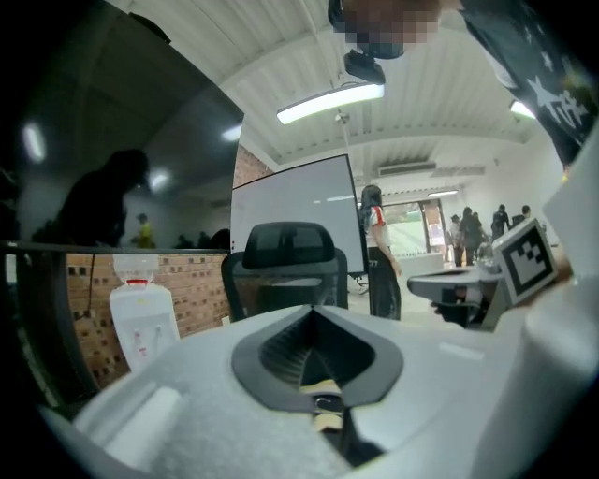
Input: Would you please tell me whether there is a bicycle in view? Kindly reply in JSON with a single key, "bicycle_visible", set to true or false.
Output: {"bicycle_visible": false}
Input: I need to know which is nearer the camera, point x=232, y=219 or the whiteboard at pixel x=294, y=210.
Output: whiteboard at pixel x=294, y=210
Input: Next: the standing person at pixel x=380, y=258 or point x=206, y=185, which is closer to the camera?
Output: point x=206, y=185
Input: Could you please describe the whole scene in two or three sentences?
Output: This is a wide, fisheye view of a bright indoor room with a white ceiling and strip lights, seen past a dark gripper over a pale surface. A large dark screen and a white water dispenser are on the left, with an office chair and a whiteboard near the middle. Several people are standing further back on the right, and someone is partly visible close to the camera at the top right.
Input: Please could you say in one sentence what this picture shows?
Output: The picture shows a fisheye view from a gripper in an office-like room with a black chair, a whiteboard, a large dark screen and several people.
